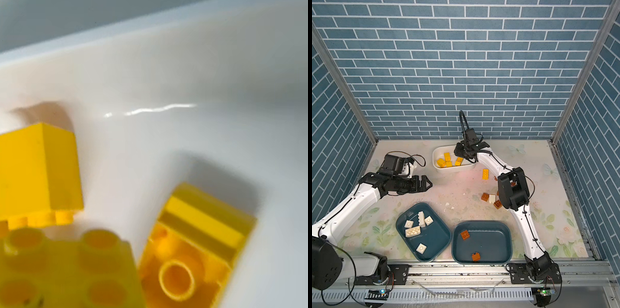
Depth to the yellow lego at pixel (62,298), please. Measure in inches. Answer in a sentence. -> The distance between the lens and the yellow lego at pixel (62,298) is 3.1 inches.
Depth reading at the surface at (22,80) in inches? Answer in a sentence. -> The distance from the camera to the surface at (22,80) is 6.4 inches.
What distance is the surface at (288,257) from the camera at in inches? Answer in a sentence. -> The distance from the camera to the surface at (288,257) is 7.0 inches.
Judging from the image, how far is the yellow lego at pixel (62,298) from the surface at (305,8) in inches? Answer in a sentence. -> The vector from the yellow lego at pixel (62,298) to the surface at (305,8) has a length of 3.9 inches.
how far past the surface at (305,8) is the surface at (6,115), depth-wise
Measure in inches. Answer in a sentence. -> The distance from the camera to the surface at (6,115) exceeds that to the surface at (305,8) by 2.7 inches.
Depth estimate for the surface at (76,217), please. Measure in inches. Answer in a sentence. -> Along the camera's viewing axis, the surface at (76,217) is 8.0 inches out.
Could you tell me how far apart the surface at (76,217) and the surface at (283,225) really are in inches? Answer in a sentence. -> Measured in 3D, the distance from the surface at (76,217) to the surface at (283,225) is 3.6 inches.
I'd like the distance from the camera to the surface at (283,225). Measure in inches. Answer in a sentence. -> The distance from the camera to the surface at (283,225) is 7.0 inches.
